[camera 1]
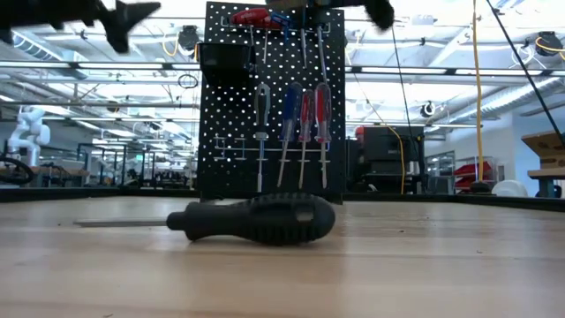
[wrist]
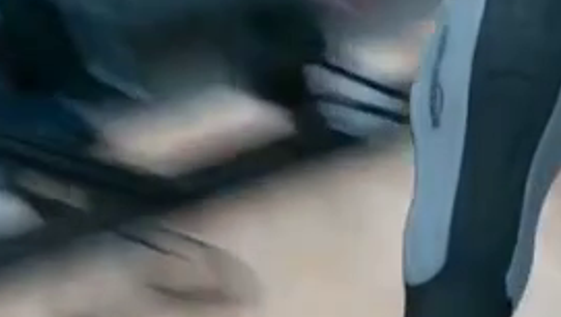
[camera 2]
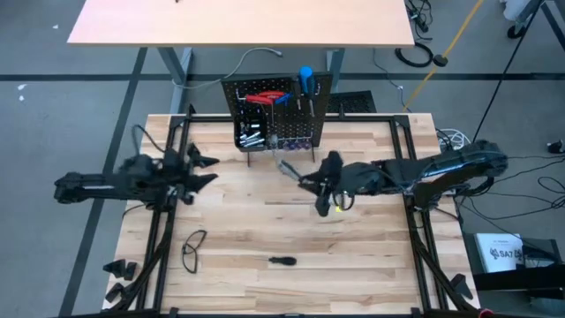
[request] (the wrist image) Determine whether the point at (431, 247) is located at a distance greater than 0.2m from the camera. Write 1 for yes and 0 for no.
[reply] 0
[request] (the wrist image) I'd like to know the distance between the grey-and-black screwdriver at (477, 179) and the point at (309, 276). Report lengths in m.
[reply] 0.417m
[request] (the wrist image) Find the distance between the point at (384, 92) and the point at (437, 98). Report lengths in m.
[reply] 0.522m
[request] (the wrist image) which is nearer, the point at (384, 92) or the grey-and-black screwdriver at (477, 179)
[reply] the grey-and-black screwdriver at (477, 179)
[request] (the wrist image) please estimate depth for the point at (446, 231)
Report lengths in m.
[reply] 0.101m
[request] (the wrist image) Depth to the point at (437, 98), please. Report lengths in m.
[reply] 0.112m
